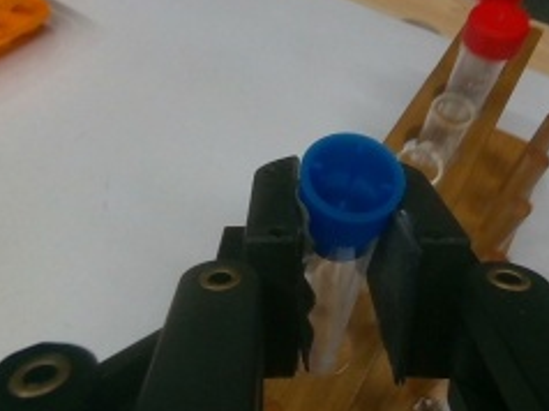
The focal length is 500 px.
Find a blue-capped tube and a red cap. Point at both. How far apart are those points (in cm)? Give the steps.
Blue-capped tube: pixel (351, 176), depth ~ 9.7 cm
Red cap: pixel (499, 24), depth ~ 16.8 cm
Difference across the image ~ 7.8 cm
Depth difference = 16.8 - 9.7 = 7.1 cm
Straight-line distance = sqrt(difference across the image**2 + depth difference**2) = sqrt(7.8**2 + 7.1**2) = 10.5 cm
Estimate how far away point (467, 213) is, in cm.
25.9
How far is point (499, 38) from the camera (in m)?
0.17
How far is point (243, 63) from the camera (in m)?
0.35
